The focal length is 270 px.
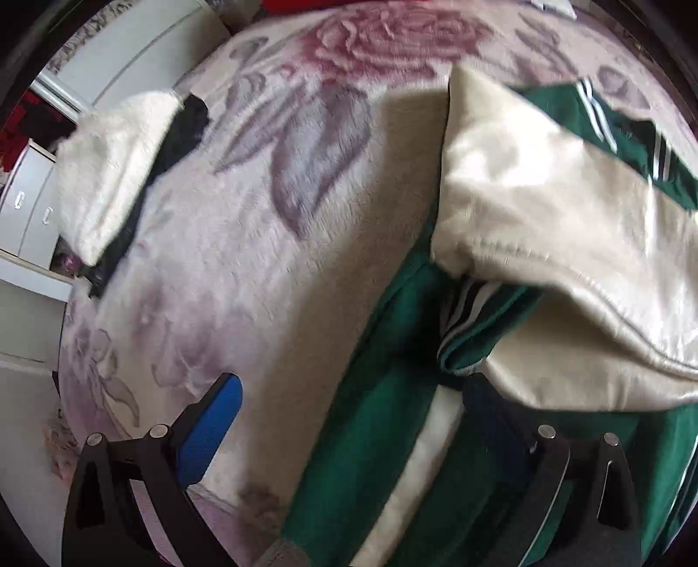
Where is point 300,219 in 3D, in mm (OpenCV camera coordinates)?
(-37, -56, 189)

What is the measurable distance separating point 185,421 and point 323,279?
0.427 ft

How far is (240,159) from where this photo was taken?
0.226 m

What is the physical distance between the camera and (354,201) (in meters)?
0.188

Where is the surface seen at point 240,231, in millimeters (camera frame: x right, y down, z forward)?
(-91, -54, 204)

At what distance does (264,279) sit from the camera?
188 millimetres

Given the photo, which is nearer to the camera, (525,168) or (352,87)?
(525,168)

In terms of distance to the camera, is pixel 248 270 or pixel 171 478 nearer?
pixel 171 478

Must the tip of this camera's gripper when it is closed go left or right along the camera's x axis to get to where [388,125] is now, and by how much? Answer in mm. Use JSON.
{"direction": "right", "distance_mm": 33}

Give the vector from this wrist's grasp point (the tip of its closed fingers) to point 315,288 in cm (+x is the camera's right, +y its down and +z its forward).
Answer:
(-2.4, -4.0, 5.1)

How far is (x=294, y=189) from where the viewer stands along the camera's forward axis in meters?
0.198

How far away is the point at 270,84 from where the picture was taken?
0.838ft

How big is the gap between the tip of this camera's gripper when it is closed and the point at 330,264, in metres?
0.078

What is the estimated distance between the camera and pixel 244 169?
0.724 ft

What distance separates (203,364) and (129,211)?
0.273 m

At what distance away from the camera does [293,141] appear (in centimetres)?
21.1

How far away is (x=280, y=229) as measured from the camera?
19.1 cm

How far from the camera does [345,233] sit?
0.185 m

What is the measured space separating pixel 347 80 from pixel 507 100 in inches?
6.61

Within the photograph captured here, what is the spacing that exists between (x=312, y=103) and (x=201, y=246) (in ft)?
0.593

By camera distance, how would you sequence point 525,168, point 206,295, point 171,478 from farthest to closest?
point 206,295
point 525,168
point 171,478

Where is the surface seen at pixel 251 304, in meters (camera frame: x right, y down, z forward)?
(-0.074, 0.006, 0.189)

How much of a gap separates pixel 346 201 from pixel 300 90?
0.180m

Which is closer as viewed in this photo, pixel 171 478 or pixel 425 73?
pixel 171 478

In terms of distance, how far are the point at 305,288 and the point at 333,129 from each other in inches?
5.71

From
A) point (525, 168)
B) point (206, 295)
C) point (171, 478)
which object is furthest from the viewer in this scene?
point (206, 295)

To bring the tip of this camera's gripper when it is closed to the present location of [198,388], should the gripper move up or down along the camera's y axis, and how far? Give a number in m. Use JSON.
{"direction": "down", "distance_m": 0.041}
